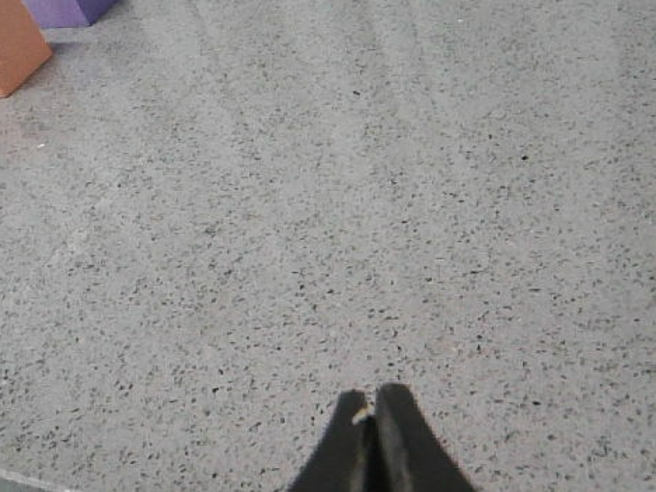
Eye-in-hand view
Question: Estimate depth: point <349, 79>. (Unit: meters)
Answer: It's about 0.445 m away.

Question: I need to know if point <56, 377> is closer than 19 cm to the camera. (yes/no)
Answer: no

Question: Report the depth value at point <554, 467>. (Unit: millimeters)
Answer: Maybe 234 mm.

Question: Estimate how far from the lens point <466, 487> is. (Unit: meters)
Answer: I'd estimate 0.081 m.

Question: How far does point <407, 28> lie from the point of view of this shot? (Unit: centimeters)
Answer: 47.5 cm from the camera.

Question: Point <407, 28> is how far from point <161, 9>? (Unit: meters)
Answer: Close to 0.229 m.

